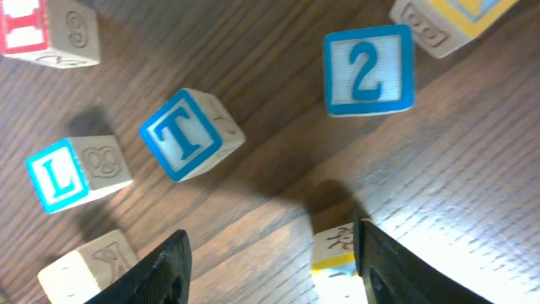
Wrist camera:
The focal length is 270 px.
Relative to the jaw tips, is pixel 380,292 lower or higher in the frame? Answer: lower
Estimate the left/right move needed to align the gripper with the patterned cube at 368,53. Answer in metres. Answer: right 0.04
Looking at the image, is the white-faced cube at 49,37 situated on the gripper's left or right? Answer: left
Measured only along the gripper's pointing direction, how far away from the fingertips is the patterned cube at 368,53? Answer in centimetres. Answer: 3
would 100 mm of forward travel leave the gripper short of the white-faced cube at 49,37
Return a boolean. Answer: false
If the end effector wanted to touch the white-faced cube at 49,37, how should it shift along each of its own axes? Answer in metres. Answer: left 0.10, up 0.07, forward 0.07
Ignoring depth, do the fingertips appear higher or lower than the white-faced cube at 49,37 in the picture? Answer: lower
